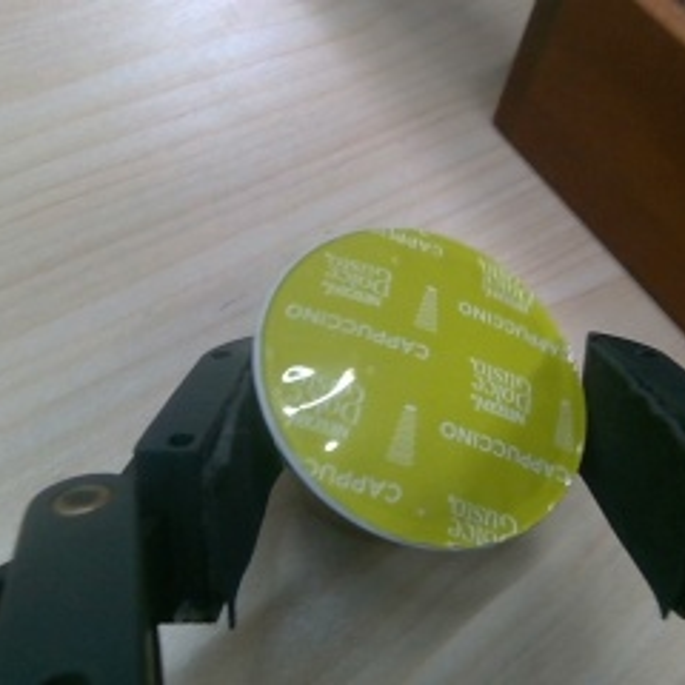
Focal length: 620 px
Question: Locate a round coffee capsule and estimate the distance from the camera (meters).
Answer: <420, 383>, 0.085 meters

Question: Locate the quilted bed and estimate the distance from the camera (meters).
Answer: I can't tell, because I don't see any quilted bed.

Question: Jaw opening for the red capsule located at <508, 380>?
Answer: No red capsule in view, so I can't say.

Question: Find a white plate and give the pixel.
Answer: I can't spot any white plate.

